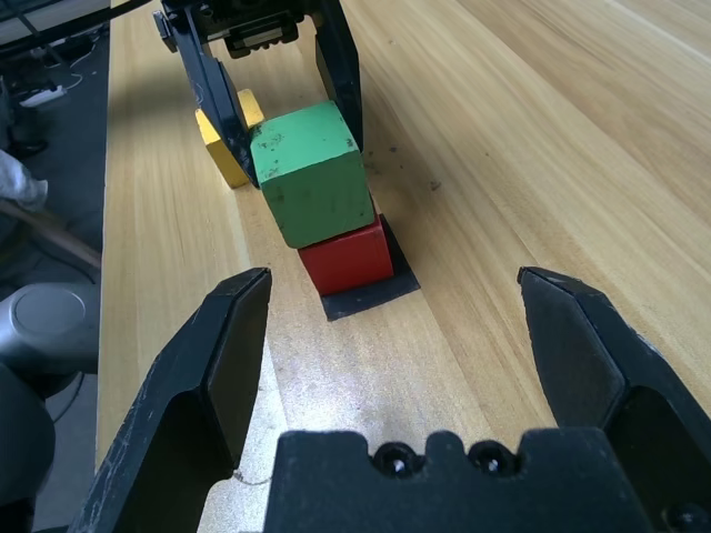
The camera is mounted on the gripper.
the flat black square marker at (372,291) distance from viewpoint (centimetres)	22
sensor-to-point (398,88) distance (centimetres)	32
point (380,232) depth estimate (centimetres)	20
Euclidean the flat black square marker at (372,291)–point (398,88) (centimetres)	17
distance from camera to point (362,515) (centimetres)	5
less depth (point (403,438) vs point (139,370))	point (403,438)
point (403,438) / point (362,515) distance (centimetres)	13
